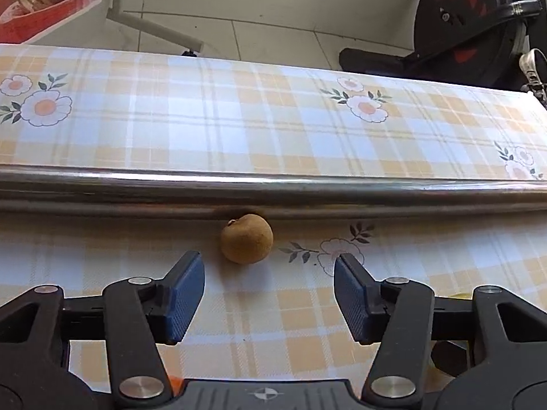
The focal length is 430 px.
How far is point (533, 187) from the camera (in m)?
0.32
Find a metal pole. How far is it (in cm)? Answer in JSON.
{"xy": [64, 190], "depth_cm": 21.1}
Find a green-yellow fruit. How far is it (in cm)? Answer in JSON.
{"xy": [247, 237], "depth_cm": 22.4}
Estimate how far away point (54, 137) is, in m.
0.26
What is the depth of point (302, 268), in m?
0.24
